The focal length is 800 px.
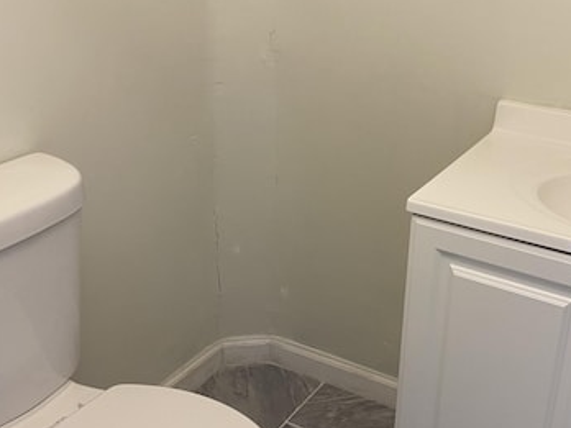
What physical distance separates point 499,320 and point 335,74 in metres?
0.77

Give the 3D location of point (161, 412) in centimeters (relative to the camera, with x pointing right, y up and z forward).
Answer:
(-21, -34, 139)

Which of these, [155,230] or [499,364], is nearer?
[499,364]

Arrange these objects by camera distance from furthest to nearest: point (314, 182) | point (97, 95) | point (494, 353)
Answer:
point (314, 182) → point (97, 95) → point (494, 353)

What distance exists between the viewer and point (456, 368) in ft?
4.64

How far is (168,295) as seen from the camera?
1.99m

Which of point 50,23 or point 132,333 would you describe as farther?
point 132,333

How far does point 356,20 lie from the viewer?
5.85 ft

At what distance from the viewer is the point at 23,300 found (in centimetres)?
137

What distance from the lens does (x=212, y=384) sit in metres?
2.18

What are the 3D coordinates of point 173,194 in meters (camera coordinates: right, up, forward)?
(-0.26, 0.05, 1.93)

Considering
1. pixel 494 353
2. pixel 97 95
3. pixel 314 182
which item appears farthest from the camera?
pixel 314 182

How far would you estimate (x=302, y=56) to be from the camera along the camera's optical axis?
6.20 feet

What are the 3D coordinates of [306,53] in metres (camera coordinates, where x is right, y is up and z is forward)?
(0.05, 0.38, 1.88)

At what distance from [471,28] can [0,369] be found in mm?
1108

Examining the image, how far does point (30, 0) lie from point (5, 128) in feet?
0.75

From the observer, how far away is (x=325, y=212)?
200 centimetres

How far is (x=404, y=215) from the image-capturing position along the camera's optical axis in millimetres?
1867

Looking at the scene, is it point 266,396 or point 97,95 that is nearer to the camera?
point 97,95

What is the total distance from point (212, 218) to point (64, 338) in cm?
68

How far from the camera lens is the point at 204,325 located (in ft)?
7.07

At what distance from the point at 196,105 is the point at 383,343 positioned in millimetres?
755

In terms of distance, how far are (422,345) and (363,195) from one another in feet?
1.84
